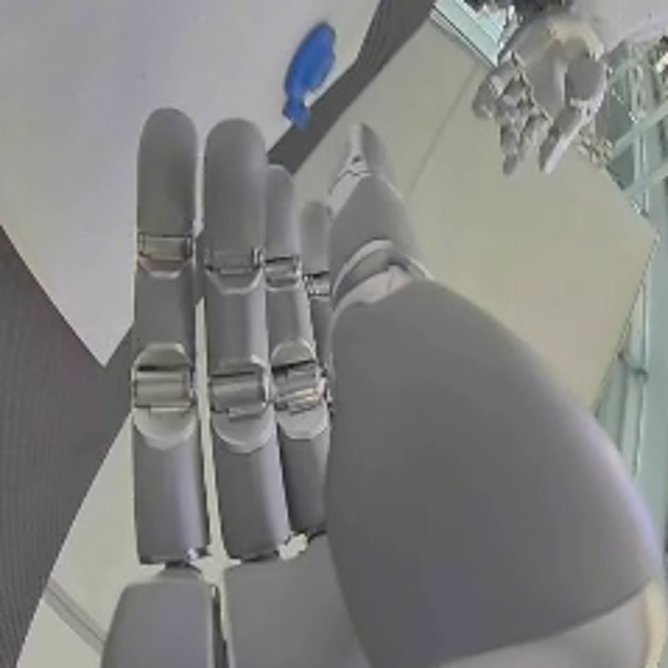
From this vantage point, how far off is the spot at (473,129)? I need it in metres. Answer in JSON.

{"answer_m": 1.094}

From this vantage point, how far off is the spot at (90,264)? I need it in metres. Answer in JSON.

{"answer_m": 0.190}

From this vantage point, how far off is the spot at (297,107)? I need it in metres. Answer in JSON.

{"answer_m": 0.306}

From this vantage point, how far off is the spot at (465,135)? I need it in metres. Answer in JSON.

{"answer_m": 1.094}

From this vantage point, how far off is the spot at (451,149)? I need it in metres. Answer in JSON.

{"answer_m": 1.097}

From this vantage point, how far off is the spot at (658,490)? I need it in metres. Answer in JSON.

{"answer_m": 1.606}

